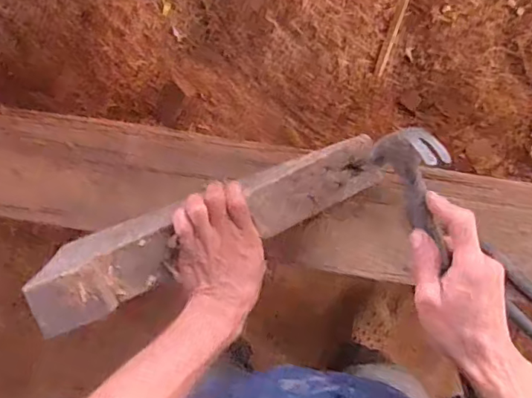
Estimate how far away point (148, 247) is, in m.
0.52
